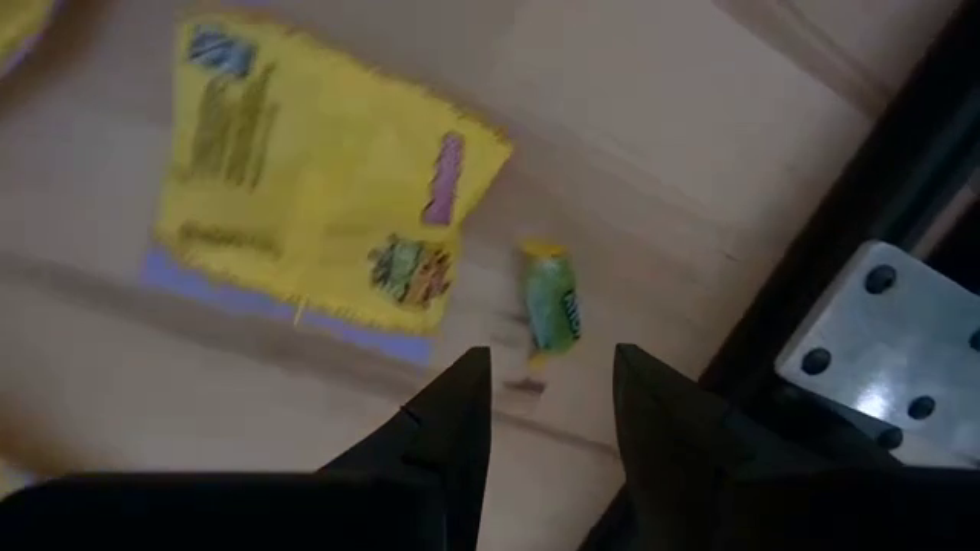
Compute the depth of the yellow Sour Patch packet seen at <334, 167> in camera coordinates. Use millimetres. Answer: 123 mm
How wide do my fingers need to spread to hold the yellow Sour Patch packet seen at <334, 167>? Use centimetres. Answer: 7.3 cm
